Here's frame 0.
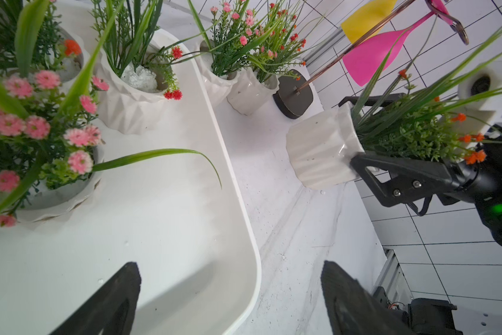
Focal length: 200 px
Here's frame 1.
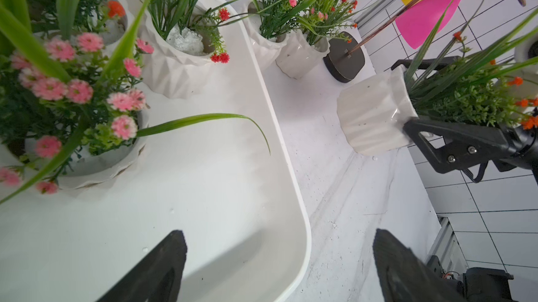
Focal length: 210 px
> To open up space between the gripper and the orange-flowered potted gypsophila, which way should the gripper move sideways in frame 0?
left
